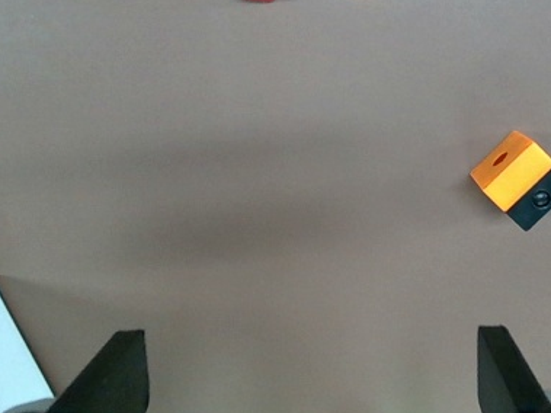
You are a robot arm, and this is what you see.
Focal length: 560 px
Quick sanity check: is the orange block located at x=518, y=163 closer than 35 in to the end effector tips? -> yes
